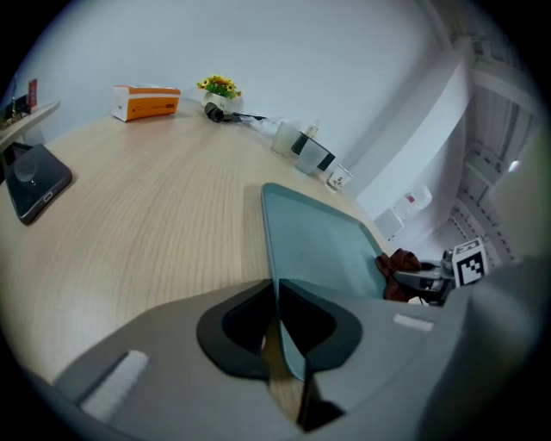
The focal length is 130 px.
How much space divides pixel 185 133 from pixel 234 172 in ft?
0.523

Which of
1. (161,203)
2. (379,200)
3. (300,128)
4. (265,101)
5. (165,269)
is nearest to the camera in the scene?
(165,269)

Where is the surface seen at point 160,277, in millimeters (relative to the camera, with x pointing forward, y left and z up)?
(69, 81, -42)

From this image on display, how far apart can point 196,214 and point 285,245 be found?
10.4cm

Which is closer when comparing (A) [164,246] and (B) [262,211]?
(A) [164,246]

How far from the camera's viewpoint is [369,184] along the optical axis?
89.3 centimetres

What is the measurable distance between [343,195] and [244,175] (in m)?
0.456

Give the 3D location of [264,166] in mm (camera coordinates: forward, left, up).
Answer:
(282, 24, 117)

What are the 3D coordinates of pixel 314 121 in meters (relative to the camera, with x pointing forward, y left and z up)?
(0.732, -0.263, 0.652)

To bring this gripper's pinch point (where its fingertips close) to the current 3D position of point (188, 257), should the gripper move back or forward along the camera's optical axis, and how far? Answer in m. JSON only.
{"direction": "back", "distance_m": 0.020}

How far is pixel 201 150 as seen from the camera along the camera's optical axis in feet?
0.654

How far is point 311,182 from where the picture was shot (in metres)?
0.381

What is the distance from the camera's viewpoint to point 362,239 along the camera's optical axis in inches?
10.86

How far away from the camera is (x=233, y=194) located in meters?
0.167

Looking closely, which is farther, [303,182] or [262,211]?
[303,182]

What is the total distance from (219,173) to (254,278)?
0.515 feet

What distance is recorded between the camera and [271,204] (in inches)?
7.64

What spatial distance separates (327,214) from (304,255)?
0.147 m

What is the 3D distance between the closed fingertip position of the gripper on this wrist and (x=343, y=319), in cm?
6.7

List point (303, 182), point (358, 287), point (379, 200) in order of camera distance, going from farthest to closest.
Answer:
point (379, 200) > point (303, 182) > point (358, 287)

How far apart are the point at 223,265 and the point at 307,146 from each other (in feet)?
1.289

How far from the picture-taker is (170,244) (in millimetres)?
88

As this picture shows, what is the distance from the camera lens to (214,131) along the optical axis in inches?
11.55

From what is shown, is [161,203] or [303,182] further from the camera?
[303,182]

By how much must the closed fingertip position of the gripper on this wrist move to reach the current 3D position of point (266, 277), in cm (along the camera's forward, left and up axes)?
(0.8, 1.6, -0.4)

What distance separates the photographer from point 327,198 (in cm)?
36.2

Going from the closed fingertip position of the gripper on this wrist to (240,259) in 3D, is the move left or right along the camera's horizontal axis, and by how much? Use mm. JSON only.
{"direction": "left", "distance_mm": 40}
